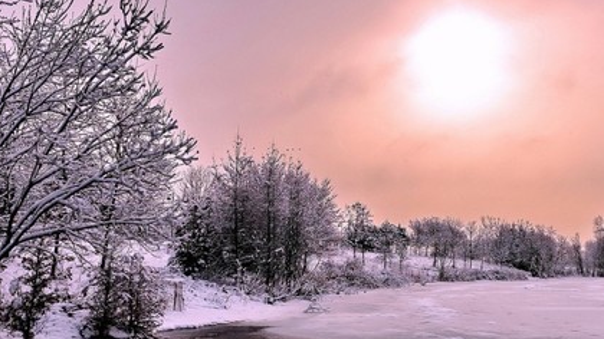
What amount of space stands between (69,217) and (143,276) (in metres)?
7.94

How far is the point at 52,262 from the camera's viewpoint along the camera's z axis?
17.3 meters

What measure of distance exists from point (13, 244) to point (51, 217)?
3149 millimetres

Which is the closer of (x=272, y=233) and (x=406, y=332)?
(x=406, y=332)

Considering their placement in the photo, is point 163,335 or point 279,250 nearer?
point 163,335

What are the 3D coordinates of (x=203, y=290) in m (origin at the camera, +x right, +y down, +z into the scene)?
(-4.70, 6.04, 30.06)

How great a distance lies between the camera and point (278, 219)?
3949cm

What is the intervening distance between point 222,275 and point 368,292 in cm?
1344

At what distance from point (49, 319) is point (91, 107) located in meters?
11.2

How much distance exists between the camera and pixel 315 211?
4243 centimetres

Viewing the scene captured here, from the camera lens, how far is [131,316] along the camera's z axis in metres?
17.8

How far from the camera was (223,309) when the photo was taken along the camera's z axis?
89.3 ft

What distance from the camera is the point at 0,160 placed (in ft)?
30.8

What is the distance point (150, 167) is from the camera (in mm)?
9015

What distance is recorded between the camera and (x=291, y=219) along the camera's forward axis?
39637 millimetres

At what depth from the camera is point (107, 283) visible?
17544 millimetres

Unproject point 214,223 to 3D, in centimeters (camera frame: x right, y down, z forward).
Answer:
(-547, 357, 3972)

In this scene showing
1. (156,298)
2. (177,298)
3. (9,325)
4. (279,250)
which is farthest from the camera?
(279,250)

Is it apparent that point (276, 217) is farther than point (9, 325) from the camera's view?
Yes

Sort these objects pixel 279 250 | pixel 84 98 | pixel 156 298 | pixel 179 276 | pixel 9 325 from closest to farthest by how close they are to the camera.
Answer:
pixel 84 98 → pixel 9 325 → pixel 156 298 → pixel 179 276 → pixel 279 250

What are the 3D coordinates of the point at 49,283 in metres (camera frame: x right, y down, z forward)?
(-7.11, 3.32, 18.23)

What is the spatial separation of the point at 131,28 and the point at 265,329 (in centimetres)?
1409

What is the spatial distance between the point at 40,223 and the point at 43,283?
13.0 feet
